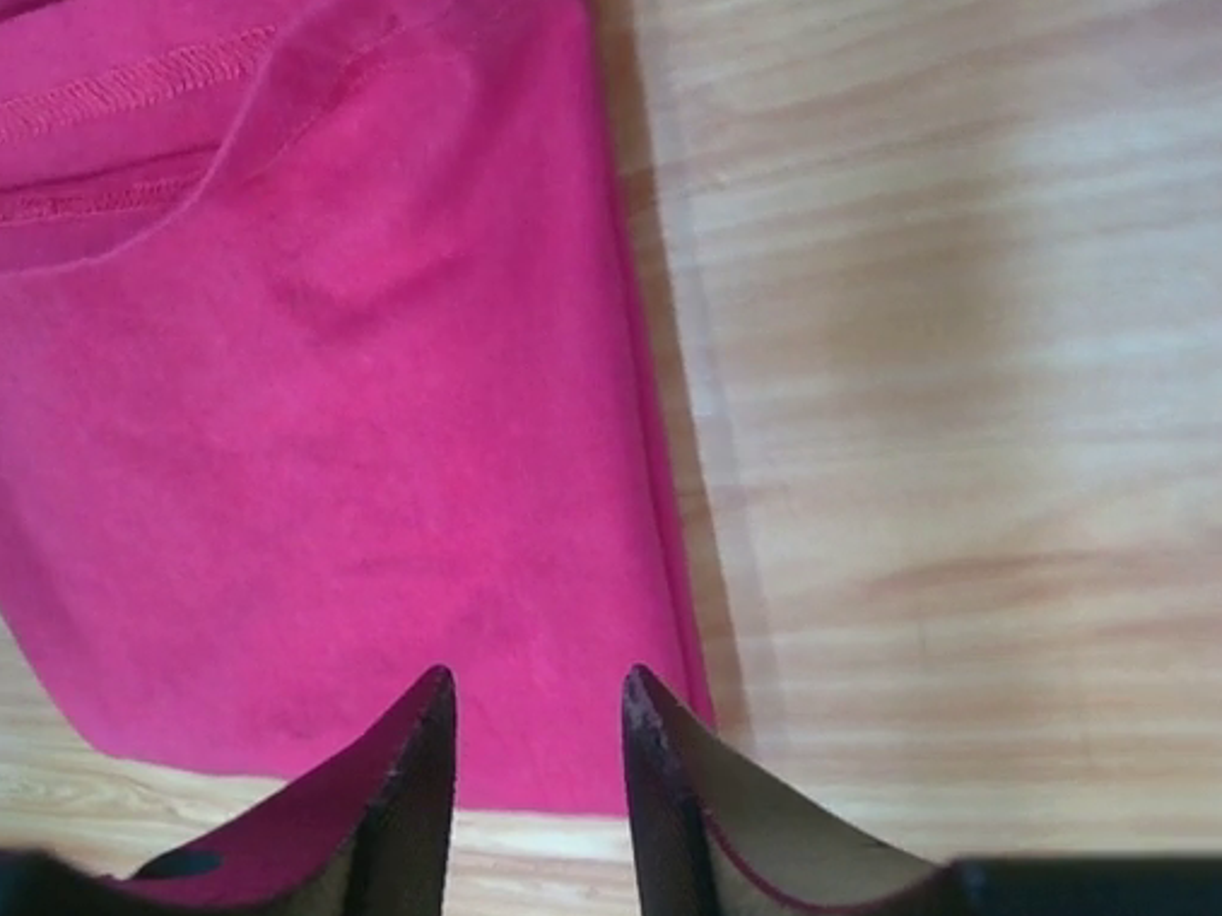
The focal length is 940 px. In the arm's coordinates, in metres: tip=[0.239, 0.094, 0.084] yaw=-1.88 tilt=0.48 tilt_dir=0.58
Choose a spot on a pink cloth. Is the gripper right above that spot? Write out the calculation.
Pink cloth: pixel (227, 295)
Spot straight below the gripper: (644, 519)
Offset right in the image ≈ -0.098 m
Offset up in the image ≈ 0.036 m
Image right, in the arm's axes = (cos(yaw), sin(yaw)) = (cos(-1.88), sin(-1.88)) = (-0.304, -0.953)
Image up, in the arm's axes = (-sin(yaw), cos(yaw)) = (0.953, -0.304)
Move = offset right * image right + offset up * image up = -0.098 * (-0.304, -0.953) + 0.036 * (0.953, -0.304) = (0.064, 0.082) m
New position = tip + move = (0.239, 0.094) + (0.064, 0.082) = (0.303, 0.176) m
Length of the move = sqrt(0.064^2 + 0.082^2) = 0.104 m
Lined up (within 0.02 m)? 0.104 >= 0.02, so no
